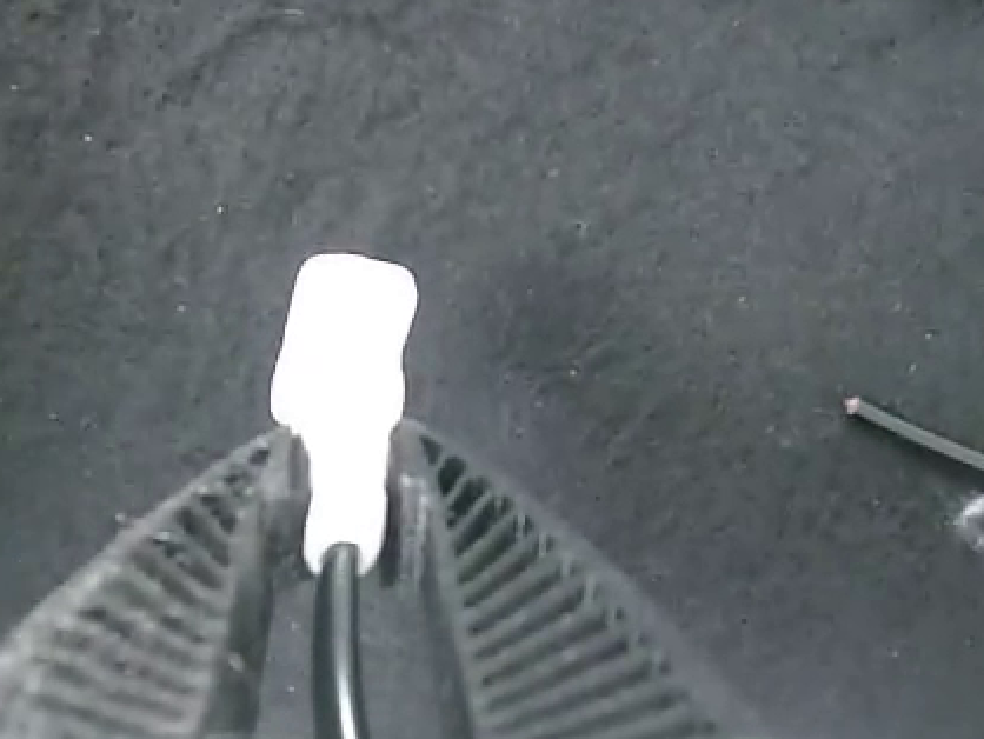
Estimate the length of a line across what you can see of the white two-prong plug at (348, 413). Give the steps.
True size: about 1.7 cm
Endpoints: (270, 403), (399, 421)
Apparent size = sqrt((399 - 270)^2 + (421 - 403)^2) = 130 px
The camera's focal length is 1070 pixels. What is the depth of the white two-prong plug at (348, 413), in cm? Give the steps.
Depth = focal length * true size / apparent size = 1070 * 1.7 / 130 = 14.0 cm
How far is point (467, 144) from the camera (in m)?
0.185
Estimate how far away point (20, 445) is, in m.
0.180
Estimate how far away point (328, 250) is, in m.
0.183
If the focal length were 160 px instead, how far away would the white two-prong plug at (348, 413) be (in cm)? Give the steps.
Depth = focal length * true size / apparent size = 160 * 1.7 / 130 = 2.1 cm
